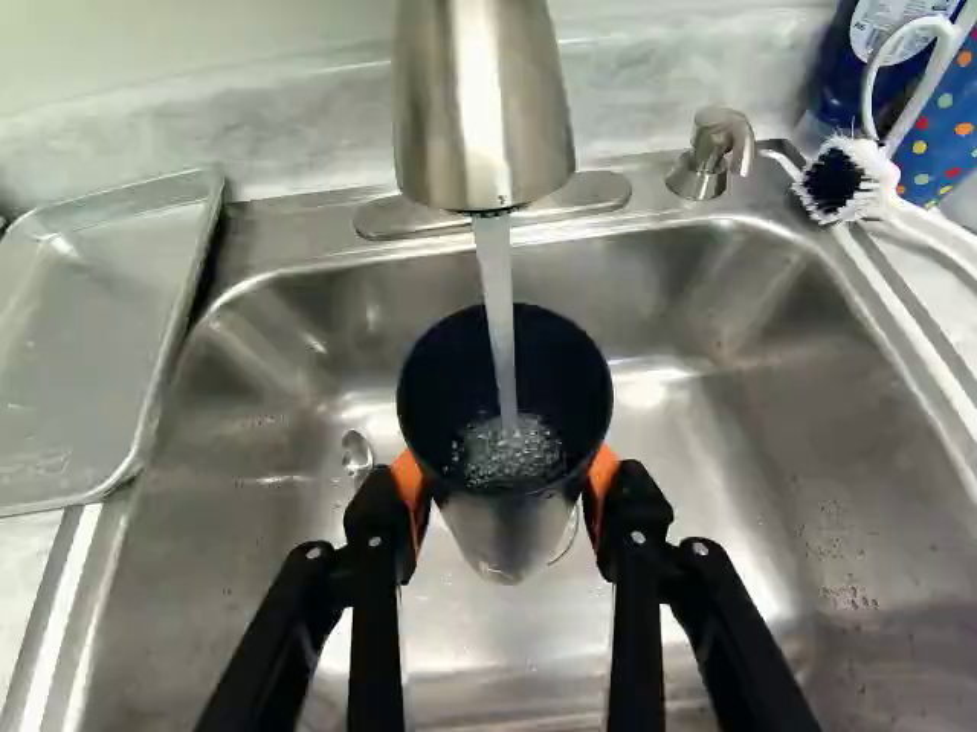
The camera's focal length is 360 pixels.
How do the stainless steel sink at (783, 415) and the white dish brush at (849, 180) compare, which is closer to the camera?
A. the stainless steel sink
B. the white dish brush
B.
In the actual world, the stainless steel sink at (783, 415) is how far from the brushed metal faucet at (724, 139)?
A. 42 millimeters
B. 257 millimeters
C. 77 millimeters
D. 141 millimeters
B.
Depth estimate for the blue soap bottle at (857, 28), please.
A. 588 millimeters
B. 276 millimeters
B.
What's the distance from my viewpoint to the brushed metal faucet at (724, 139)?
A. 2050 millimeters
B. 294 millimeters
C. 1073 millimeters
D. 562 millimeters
B.
